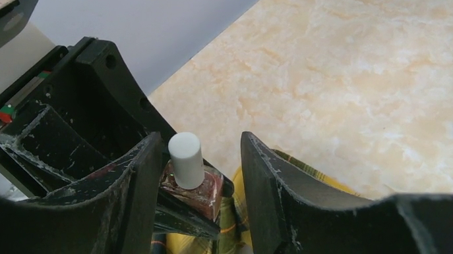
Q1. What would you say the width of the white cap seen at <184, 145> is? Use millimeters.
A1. About 15 mm

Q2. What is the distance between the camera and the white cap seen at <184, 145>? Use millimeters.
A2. About 134 mm

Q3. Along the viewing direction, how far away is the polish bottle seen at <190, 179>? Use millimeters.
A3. About 146 mm

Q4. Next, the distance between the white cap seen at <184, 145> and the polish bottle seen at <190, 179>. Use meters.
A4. About 0.023 m

